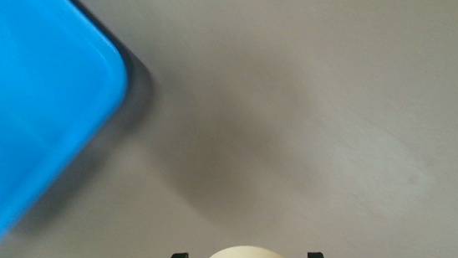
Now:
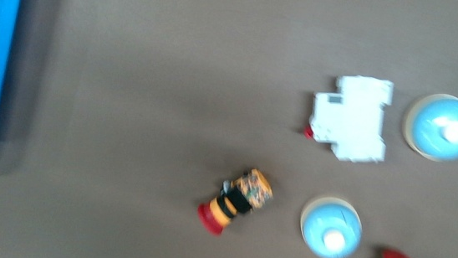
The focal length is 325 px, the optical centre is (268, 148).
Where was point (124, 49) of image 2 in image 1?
[182, 208]
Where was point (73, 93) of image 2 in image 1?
[108, 225]
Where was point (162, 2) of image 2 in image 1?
[241, 183]
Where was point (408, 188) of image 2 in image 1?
out of view
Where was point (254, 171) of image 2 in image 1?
out of view
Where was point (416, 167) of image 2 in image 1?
out of view
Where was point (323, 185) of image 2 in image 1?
out of view
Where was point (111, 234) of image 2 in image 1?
out of view
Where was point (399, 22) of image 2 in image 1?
out of view
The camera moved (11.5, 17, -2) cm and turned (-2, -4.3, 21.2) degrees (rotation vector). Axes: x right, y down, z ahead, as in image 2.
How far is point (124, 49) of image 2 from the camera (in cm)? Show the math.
In image 1: (182, 208)
Lens distortion: small
Without the rotation = (182, 208) rotated by (2, 4.3, -21.2) degrees = (232, 218)
Shift in y = 218 − 49 = 169 px
Pixels from centre = 218 − 148 = 70 px
Depth = (focal length × move down − pixels from centre × move ahead) / shift = (325 × 17 − 70 × (-2)) / 169 = (5525 − (-140)) / 169 = 5665 / 169 = 33.5 cm
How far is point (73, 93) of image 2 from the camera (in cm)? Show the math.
In image 1: (108, 225)
Lens distortion: small
Without the rotation = (108, 225) rotated by (2, 4.3, -21.2) degrees = (173, 257)
Shift in y = 257 − 93 = 164 px
Pixels from centre = 257 − 148 = 109 px
Depth = (focal length × move down − pixels from centre × move ahead) / shift = (325 × 17 − 109 × (-2)) / 164 = (5525 − (-218)) / 164 = 5743 / 164 = 35.0 cm
